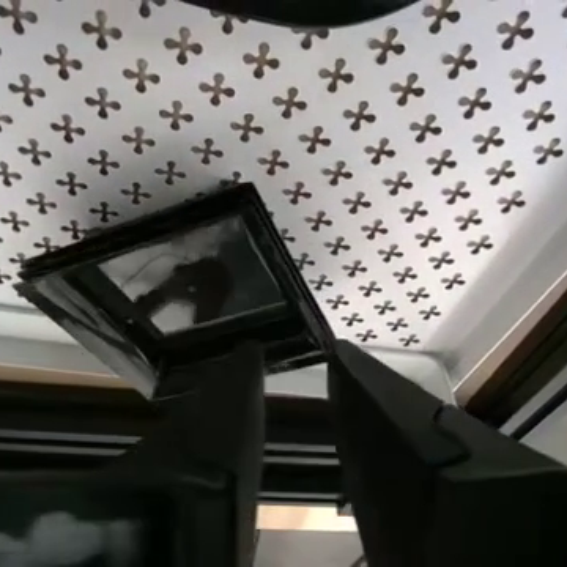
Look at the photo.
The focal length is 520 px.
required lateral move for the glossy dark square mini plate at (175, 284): Left
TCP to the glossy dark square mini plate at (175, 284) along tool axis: 2.7 cm
